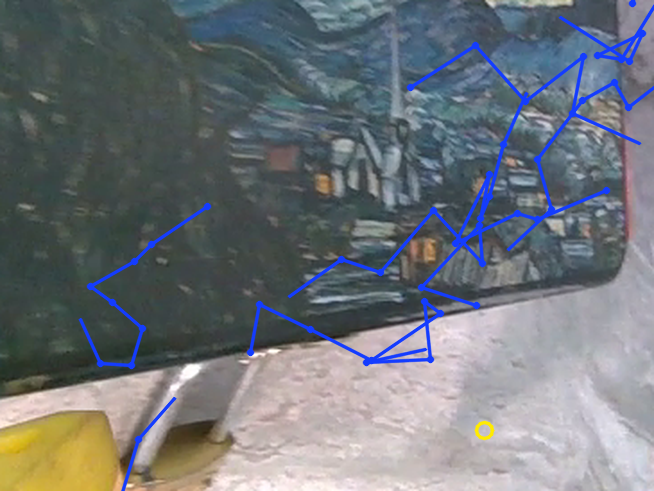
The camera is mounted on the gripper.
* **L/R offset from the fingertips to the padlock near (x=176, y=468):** left: 5 centimeters
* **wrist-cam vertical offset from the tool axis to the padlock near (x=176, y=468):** down: 6 centimeters
